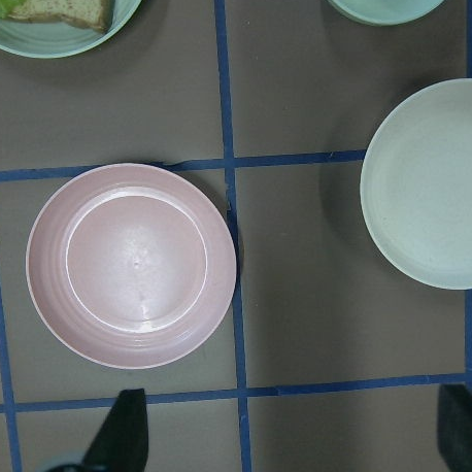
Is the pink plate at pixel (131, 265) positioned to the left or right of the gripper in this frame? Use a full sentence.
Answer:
The lateral correction needed for the pink plate at pixel (131, 265) is to the left.
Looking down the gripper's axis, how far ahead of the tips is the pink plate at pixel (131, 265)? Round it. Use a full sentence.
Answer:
Along where the gripper points, the separation between its tips and the pink plate at pixel (131, 265) is 33 centimetres.
